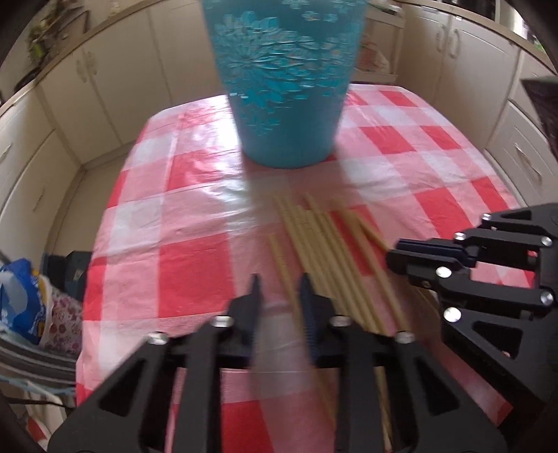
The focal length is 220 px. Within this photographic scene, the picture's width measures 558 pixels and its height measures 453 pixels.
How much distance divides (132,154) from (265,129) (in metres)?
0.188

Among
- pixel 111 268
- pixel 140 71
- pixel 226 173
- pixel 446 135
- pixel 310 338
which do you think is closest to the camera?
pixel 310 338

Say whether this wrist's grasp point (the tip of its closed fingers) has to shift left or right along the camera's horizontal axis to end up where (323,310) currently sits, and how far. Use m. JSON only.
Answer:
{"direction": "right", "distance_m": 0.021}

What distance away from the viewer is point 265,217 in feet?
0.523

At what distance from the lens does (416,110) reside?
26.4 centimetres

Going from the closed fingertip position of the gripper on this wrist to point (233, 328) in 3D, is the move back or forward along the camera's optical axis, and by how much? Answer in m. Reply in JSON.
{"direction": "back", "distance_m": 0.053}

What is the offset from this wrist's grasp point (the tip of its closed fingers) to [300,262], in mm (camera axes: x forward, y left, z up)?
(8, -15, 11)

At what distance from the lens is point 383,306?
0.387 ft

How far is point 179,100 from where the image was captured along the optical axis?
820 millimetres

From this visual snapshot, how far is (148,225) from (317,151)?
0.157m

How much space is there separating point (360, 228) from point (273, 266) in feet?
0.229

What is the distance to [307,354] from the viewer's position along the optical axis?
10.5 centimetres

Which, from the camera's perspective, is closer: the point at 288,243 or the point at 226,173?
the point at 288,243

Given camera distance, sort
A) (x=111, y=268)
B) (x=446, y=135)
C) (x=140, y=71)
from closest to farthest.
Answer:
1. (x=111, y=268)
2. (x=446, y=135)
3. (x=140, y=71)

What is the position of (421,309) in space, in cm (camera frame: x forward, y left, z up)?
(11.3, -9.7, -5.6)

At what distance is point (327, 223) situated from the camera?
0.154m

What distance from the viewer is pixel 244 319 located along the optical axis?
8.5 cm

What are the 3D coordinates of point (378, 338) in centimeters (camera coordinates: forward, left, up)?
(7.1, -4.1, -4.5)

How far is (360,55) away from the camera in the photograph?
0.661 m

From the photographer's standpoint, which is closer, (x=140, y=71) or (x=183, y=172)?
(x=183, y=172)

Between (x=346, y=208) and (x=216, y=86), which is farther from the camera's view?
(x=216, y=86)

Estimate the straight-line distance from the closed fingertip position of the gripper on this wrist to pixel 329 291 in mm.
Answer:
33

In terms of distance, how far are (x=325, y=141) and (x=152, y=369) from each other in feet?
0.614

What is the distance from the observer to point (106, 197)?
0.793m

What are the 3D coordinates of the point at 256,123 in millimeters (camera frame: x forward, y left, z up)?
(158, 17, 82)

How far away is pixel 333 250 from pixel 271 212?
5.4cm

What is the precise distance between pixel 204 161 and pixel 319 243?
0.138m
